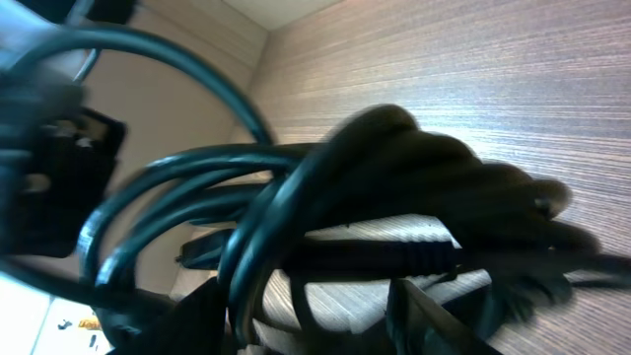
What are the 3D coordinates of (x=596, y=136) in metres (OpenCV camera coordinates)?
(0.210, -0.030, 0.233)

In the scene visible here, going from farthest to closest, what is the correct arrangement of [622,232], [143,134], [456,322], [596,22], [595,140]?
[143,134] → [596,22] → [595,140] → [622,232] → [456,322]

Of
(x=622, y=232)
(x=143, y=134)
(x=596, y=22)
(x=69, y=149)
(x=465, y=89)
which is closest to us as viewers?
(x=69, y=149)

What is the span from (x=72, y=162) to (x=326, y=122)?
0.410 m

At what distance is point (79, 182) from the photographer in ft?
0.478

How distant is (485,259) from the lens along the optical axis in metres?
0.102

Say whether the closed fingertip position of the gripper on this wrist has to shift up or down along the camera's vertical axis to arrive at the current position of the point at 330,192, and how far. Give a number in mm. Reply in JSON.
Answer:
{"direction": "up", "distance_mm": 31}

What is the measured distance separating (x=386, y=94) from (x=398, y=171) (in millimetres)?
365

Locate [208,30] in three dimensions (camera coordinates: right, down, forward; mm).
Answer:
(-260, -368, 796)

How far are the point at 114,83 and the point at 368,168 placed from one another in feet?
2.651

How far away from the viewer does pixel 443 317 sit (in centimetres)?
6.9

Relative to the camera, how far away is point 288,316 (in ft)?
1.481

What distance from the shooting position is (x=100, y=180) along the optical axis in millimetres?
153

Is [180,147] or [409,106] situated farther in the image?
[180,147]

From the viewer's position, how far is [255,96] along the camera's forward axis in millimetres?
817

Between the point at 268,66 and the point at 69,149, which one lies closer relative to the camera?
the point at 69,149

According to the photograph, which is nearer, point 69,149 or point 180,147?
point 69,149

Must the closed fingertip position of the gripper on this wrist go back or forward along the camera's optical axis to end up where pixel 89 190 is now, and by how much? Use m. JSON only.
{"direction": "forward", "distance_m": 0.054}

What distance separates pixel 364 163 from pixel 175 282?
3.065 feet

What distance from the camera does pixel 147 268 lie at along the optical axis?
84.6 cm

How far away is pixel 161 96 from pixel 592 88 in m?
0.795

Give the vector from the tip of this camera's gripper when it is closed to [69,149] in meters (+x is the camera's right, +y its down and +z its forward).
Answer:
(-0.109, -0.047, 0.048)

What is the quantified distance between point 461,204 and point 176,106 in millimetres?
820

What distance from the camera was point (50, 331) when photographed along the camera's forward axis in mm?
1716

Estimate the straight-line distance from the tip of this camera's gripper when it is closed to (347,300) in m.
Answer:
0.304

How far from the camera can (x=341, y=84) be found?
0.522 metres

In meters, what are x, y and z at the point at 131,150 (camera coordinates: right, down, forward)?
(-0.434, -0.064, 0.764)
